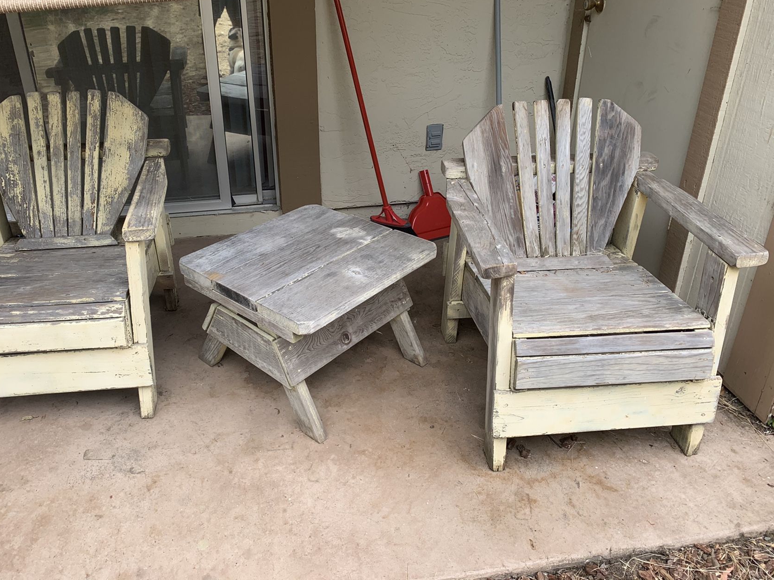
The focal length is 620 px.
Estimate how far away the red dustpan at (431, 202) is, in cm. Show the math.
Endpoints: (419, 171), (438, 239)
True span ≈ 35.0 cm
Apparent span = √((438 - 419)² + (239 - 171)²) = 71 px
Distance = focal length × true span / apparent span = 620 × 35.0 / 71 = 305.6 cm
